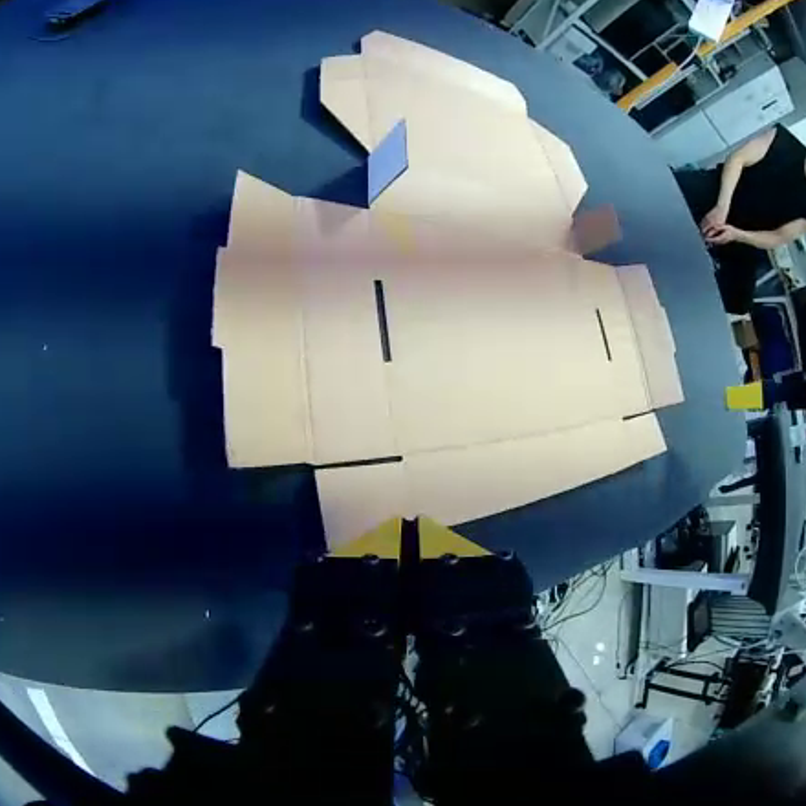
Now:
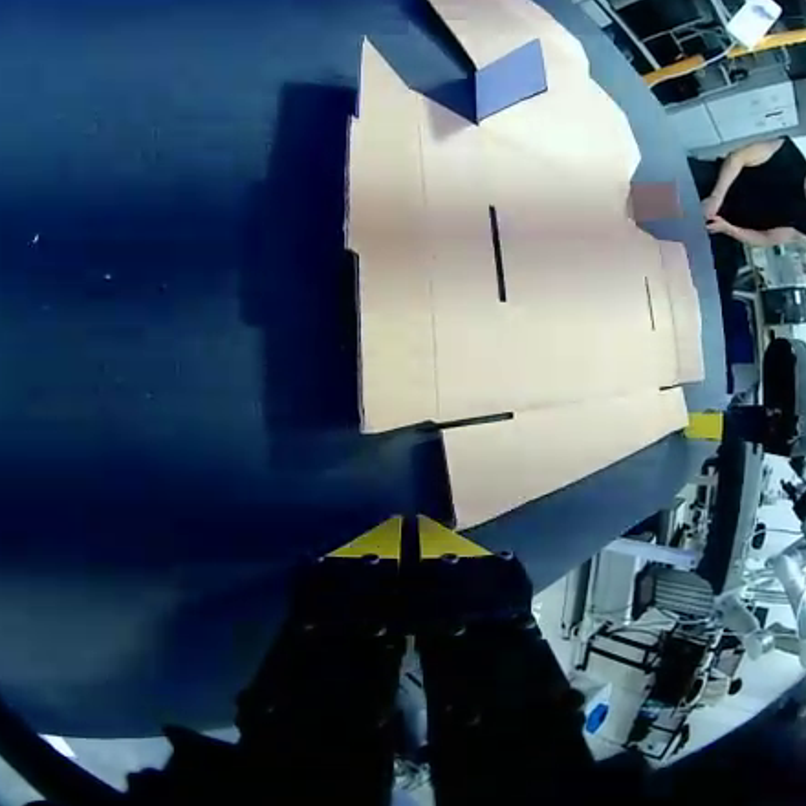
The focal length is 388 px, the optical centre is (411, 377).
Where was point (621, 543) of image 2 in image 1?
[669, 575]
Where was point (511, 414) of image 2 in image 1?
[400, 458]
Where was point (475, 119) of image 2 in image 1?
[366, 204]
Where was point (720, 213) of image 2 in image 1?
[728, 221]
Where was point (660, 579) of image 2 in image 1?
[715, 607]
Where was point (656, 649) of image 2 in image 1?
[718, 678]
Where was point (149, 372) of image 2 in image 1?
[112, 432]
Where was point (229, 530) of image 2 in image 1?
[162, 537]
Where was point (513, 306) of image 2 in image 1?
[401, 364]
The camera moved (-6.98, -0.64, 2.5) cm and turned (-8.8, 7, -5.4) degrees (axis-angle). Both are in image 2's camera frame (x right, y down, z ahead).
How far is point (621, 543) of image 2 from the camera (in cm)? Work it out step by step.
In image 1: (669, 575)
Lens distortion: too large to triangulate
Depth: about 133.7 cm
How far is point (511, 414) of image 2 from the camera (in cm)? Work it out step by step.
In image 1: (400, 458)
Lens distortion: small
With the camera's turn undone = (400, 458) rotated by (8.8, -7, 5.4) degrees = (348, 394)
Shift in x = 348 - 511 = -163 px
Pixels from centre = 348 - 411 = -63 px
Depth = (focal length * move right - pixels from centre * move ahead) / shift = (388 * (-6.98) - (-63) * 2.5) / (-163) = (-2708.24 - (-157.5)) / (-163) = -2550.74 / (-163) = 15.6 cm
